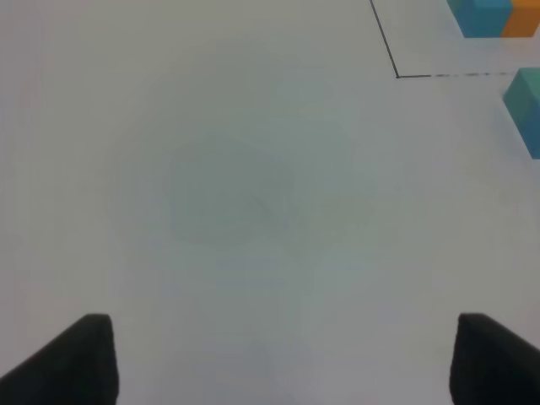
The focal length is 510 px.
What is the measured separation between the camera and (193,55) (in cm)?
52.0

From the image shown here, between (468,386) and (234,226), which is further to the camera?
(234,226)

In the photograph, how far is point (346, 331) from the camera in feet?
1.16

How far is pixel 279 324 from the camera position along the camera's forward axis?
0.36m

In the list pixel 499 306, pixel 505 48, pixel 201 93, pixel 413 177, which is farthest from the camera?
pixel 505 48

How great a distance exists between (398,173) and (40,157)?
11.98 inches

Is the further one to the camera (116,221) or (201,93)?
(201,93)

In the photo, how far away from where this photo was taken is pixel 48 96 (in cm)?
48.2

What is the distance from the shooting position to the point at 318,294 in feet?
1.22

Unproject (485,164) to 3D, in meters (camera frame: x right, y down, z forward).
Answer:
(0.186, -0.031, 0.444)

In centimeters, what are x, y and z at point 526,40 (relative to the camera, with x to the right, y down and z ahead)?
(27.0, -16.7, 54.3)

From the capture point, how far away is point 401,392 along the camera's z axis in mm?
332

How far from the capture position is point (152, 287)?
1.213 feet

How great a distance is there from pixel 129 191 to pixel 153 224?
1.55 inches

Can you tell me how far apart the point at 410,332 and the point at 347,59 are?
287mm

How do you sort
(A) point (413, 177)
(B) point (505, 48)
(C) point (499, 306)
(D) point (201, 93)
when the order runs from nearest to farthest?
(C) point (499, 306)
(A) point (413, 177)
(D) point (201, 93)
(B) point (505, 48)

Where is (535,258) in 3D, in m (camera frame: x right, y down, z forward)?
(0.201, 0.044, 0.391)

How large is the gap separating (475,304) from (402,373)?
0.252ft

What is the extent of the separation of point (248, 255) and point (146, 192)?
0.335 feet

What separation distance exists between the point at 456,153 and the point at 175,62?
0.920 feet

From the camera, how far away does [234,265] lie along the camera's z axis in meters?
0.38

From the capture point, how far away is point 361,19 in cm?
55.9

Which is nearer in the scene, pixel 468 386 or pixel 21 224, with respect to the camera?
pixel 468 386
